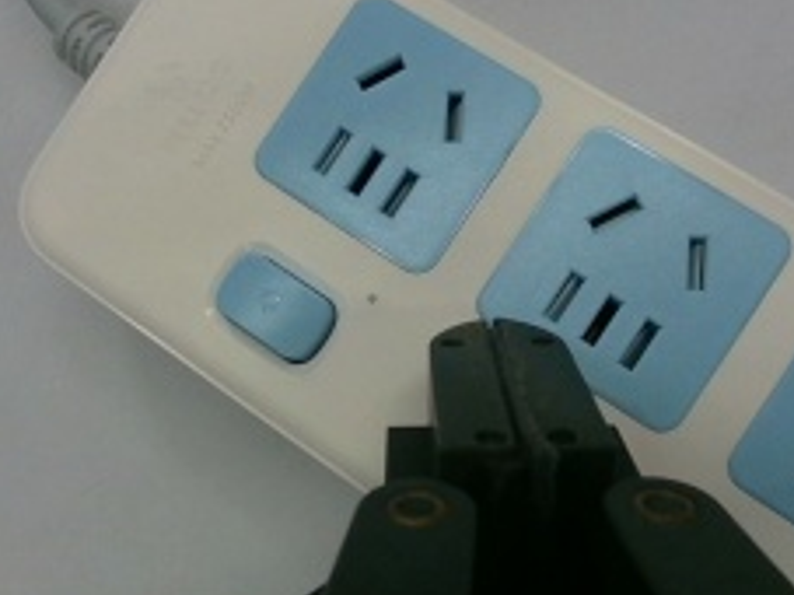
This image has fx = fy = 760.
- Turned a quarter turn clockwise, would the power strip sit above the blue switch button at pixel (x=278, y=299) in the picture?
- yes
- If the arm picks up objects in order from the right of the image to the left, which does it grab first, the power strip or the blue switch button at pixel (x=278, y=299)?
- the blue switch button
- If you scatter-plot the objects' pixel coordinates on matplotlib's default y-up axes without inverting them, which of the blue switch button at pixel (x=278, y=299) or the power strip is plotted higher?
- the blue switch button
